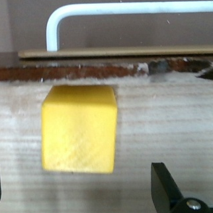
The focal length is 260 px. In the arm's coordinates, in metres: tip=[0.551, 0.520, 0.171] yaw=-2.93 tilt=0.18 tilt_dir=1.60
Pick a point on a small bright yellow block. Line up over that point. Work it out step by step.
Small bright yellow block: pixel (79, 130)
Where the gripper would land: (75, 167)
Gap right in the image ≈ 0.003 m
Gap up in the image ≈ 0.024 m
Image right, in the arm's axes = (cos(yaw), sin(yaw)) = (cos(-2.93), sin(-2.93)) = (-0.978, -0.210)
Image up, in the arm's axes = (-sin(yaw), cos(yaw)) = (0.210, -0.978)
Move = gap right × image right + gap up × image up = 0.003 × (-0.978, -0.210) + 0.024 × (0.210, -0.978) = (0.002, -0.024) m
Target = tip + move = (0.551, 0.520) + (0.002, -0.024) = (0.553, 0.496) m
Distance to move = √(0.002² + (-0.024)²) = 0.024 m
Lined up already (within 0.02 m)? 0.024 ≥ 0.02, so no
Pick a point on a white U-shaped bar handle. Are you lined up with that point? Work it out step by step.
White U-shaped bar handle: pixel (171, 7)
Where the gripper would land: (75, 167)
Gap right in the image ≈ 0.062 m
Gap up in the image ≈ 0.097 m
Image right, in the arm's axes = (cos(yaw), sin(yaw)) = (cos(-2.93), sin(-2.93)) = (-0.978, -0.210)
Image up, in the arm's axes = (-sin(yaw), cos(yaw)) = (0.210, -0.978)
Move = gap right × image right + gap up × image up = 0.062 × (-0.978, -0.210) + 0.097 × (0.210, -0.978) = (-0.040, -0.108) m
Target = tip + move = (0.551, 0.520) + (-0.040, -0.108) = (0.511, 0.412) m
Distance to move = √((-0.040)² + (-0.108)²) = 0.115 m
Lined up (within 0.02 m)? 0.115 ≥ 0.02, so no
